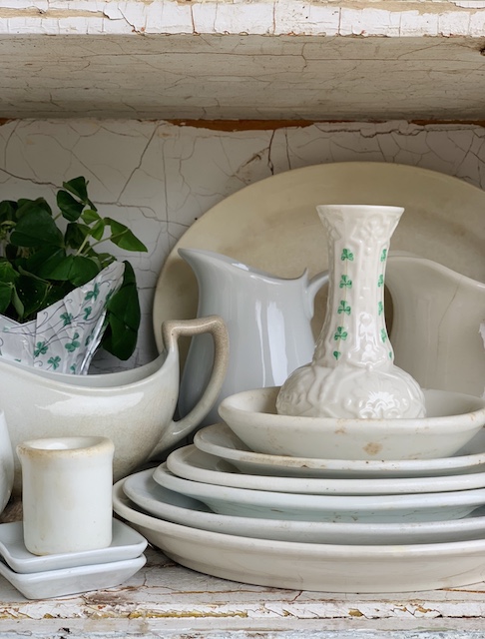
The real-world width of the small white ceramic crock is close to 0.062 m.
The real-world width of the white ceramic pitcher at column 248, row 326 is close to 0.146 m.
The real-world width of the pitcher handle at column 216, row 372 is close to 0.055 m.
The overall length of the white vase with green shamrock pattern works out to 0.164 m.
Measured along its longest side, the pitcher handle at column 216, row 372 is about 0.115 m.
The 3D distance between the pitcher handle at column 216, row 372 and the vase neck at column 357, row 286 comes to 0.180 m.
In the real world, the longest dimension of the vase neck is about 0.122 m.
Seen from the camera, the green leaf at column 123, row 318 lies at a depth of 1.143 m.
